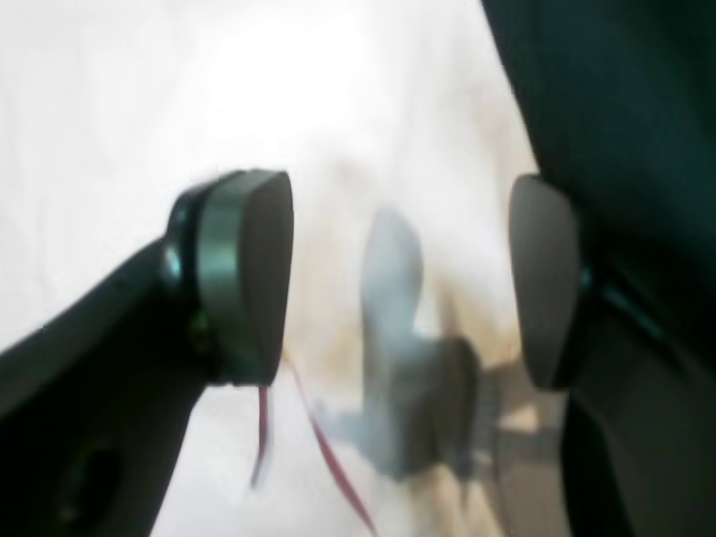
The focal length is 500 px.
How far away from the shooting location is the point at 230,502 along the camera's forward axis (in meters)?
0.225

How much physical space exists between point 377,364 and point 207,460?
9.4 cm

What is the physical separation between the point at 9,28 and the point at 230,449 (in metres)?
0.205

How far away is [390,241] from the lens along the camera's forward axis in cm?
17.8

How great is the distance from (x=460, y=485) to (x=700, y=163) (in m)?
0.135

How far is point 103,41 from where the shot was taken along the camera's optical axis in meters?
0.207

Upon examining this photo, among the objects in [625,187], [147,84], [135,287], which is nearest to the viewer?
[135,287]

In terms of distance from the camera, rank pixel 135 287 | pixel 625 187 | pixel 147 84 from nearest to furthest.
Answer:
pixel 135 287 → pixel 625 187 → pixel 147 84

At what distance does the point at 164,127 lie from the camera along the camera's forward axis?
204 millimetres

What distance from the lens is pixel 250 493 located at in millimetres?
221

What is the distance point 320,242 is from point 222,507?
0.420 ft

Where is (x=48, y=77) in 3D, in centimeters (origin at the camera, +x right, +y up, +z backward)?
(-13.1, 8.2, -22.0)

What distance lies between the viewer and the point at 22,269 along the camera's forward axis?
0.245 metres

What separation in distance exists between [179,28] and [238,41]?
1.04 inches

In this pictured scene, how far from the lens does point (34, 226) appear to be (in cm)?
23.8

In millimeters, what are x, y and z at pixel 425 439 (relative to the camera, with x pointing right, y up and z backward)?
(25, -63, -187)

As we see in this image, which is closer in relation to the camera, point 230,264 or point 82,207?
point 230,264

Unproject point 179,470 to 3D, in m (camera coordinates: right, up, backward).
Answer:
(-0.078, -0.090, -0.233)

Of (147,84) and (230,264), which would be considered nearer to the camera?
(230,264)

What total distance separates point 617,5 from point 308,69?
0.335 feet

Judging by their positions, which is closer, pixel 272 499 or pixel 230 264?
pixel 230 264

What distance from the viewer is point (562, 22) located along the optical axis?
14.6 cm

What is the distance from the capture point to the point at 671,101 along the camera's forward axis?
0.139 metres
